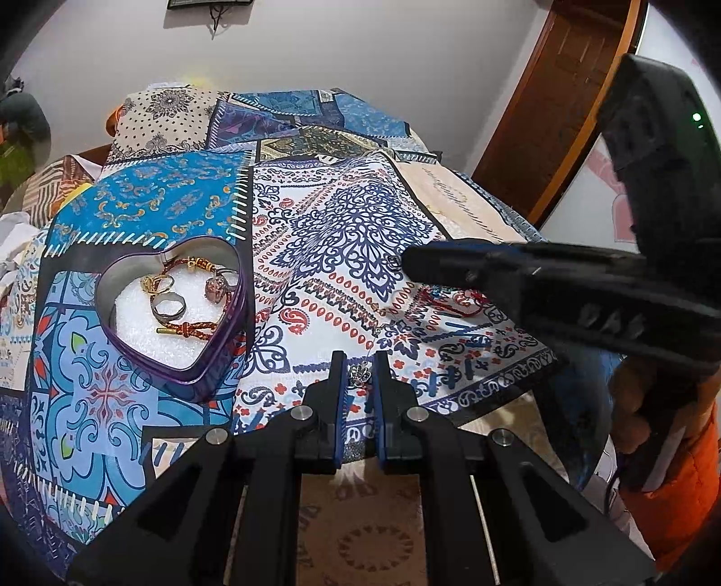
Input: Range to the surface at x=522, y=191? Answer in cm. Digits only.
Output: 160.6
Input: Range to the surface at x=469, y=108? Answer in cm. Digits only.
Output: 160.5
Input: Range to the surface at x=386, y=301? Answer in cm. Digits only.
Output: 16.1
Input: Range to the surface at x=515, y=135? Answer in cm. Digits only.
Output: 157.4
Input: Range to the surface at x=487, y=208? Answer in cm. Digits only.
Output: 35.6
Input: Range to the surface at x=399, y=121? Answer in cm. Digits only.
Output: 70.5
